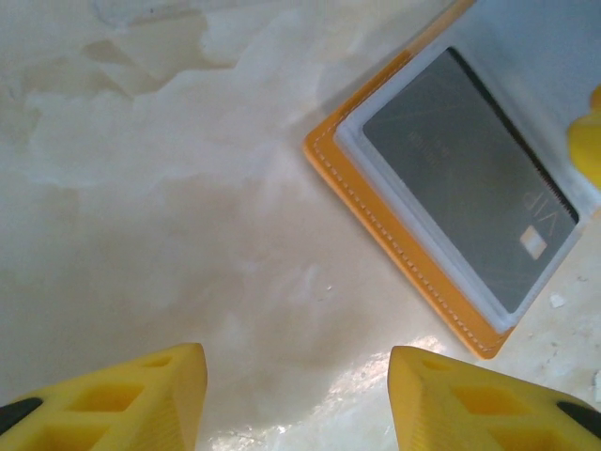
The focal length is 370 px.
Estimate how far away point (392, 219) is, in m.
0.125
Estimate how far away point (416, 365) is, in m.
0.078
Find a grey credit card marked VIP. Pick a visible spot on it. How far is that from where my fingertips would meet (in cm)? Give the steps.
Where the fingertips would meet: at (297, 363), depth ≈ 9.4 cm
Grey credit card marked VIP: at (443, 133), depth ≈ 13.0 cm
Forward = object depth − fingertip depth = 13.0 − 9.4 = 3.6 cm
Right of the fingertips ≈ 5.2 cm
Down from the fingertips ≈ -6.8 cm
Distance = √(forward² + right² + down²) = √(3.6² + 5.2² + (-6.8)²) = 9.3 cm
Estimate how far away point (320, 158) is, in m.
0.123
